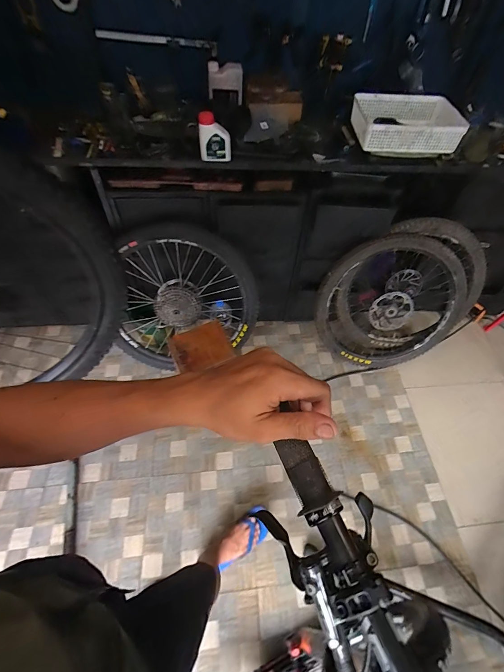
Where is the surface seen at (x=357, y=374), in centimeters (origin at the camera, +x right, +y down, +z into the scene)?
(52.4, 19.0, 157.4)

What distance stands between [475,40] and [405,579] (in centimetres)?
195.1

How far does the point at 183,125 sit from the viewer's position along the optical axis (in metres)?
1.02

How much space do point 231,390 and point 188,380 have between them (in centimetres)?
5.3

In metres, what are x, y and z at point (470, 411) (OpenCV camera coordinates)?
(1.039, 0.357, 1.486)

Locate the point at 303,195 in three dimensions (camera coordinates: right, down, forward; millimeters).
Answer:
(196, -531, 1195)

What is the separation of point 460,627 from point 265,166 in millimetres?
1680

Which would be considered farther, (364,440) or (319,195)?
(364,440)

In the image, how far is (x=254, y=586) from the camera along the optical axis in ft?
3.68

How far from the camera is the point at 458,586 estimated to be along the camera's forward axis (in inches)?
44.48

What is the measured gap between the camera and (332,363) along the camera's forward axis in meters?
1.59

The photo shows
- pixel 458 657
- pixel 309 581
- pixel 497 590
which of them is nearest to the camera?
pixel 309 581

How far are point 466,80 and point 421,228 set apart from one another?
0.56m

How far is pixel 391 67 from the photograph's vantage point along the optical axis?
1.12 meters

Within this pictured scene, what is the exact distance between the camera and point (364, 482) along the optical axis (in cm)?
132.0

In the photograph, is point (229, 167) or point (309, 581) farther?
point (229, 167)

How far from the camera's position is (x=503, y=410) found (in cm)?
148.6

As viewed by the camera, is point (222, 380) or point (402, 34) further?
point (402, 34)

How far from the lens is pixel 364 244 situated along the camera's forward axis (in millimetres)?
1281

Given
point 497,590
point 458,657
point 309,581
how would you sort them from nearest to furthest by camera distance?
point 309,581 → point 458,657 → point 497,590

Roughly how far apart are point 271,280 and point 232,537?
1.02 meters

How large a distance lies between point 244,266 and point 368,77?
821 mm

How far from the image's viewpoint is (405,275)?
1.46 metres
